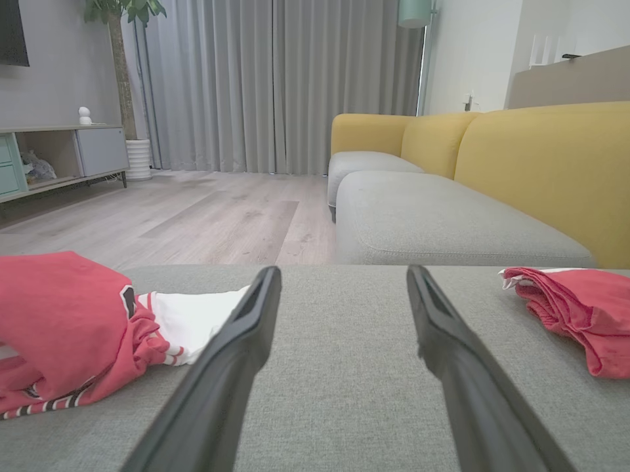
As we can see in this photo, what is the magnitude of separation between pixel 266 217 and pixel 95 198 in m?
1.32

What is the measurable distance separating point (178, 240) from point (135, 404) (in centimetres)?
150.7

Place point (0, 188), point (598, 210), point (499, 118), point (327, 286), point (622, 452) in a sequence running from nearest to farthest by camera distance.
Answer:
point (622, 452), point (327, 286), point (598, 210), point (499, 118), point (0, 188)

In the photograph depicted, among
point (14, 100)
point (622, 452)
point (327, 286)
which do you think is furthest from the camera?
point (14, 100)

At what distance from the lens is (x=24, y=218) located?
1948mm

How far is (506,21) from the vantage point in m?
1.73

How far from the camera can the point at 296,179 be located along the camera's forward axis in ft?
11.07

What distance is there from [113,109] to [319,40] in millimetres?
2103

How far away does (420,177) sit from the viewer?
1.41 m

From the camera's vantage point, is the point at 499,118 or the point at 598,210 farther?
the point at 499,118

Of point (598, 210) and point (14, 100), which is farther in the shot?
point (14, 100)

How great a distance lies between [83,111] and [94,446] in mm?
3039

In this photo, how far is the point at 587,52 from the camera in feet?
4.52

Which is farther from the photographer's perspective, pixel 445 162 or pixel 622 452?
pixel 445 162

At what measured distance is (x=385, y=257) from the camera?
66.5cm

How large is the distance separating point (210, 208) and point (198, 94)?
1984mm

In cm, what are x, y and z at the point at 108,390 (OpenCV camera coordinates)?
(-15.5, 11.7, 24.4)

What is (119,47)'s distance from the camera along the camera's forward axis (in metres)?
2.85

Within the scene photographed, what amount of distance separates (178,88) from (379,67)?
215.5 cm

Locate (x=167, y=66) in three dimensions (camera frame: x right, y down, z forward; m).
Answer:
(-1.538, -1.772, 3.507)

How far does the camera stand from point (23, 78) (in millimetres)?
2229

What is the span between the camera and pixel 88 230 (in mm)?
1776

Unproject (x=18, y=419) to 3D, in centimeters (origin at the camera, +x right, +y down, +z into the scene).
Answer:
(-21.4, 13.2, 23.0)
